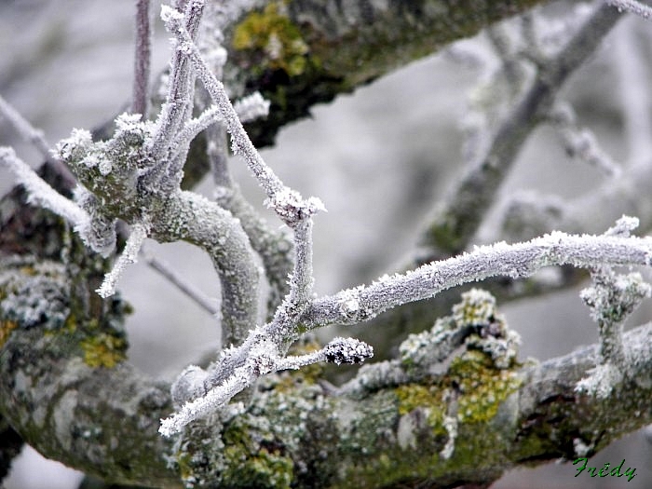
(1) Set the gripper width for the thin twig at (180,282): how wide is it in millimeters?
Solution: 3
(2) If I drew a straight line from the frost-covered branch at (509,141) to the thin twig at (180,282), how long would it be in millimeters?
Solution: 147
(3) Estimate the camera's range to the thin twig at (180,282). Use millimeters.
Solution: 337
